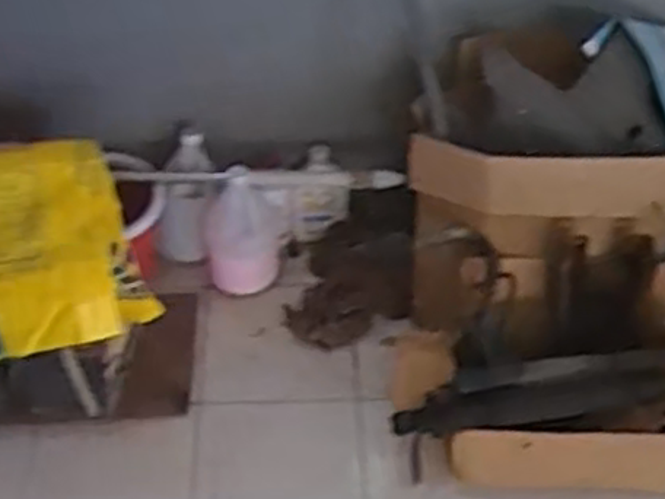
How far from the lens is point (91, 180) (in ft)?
5.74

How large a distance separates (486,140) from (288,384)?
0.61 metres

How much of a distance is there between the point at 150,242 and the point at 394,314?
56.9 cm

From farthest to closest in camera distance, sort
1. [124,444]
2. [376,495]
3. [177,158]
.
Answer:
1. [177,158]
2. [124,444]
3. [376,495]

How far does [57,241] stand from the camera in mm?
1693

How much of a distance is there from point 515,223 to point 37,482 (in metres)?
1.01

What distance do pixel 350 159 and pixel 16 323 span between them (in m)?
0.80

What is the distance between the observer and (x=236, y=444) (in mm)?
1843

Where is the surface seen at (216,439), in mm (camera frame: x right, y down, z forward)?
(-221, 362, 1859)

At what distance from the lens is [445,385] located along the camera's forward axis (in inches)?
67.63

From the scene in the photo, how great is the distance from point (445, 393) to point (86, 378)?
0.67m

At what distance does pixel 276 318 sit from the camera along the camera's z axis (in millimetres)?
2106

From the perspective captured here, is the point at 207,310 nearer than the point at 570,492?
No

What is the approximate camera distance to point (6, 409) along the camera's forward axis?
6.233 feet

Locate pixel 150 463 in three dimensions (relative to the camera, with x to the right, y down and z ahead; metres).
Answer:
(-0.342, 0.403, 1.836)

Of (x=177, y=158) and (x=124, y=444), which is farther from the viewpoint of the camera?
(x=177, y=158)

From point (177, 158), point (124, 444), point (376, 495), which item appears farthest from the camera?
point (177, 158)

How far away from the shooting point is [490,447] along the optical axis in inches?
66.07

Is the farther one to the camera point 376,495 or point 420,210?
point 420,210

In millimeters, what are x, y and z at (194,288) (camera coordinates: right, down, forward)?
(-302, 85, 2145)

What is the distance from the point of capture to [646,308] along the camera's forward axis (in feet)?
5.97

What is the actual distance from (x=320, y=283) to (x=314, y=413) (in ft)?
1.10

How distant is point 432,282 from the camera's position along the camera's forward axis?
73.53 inches
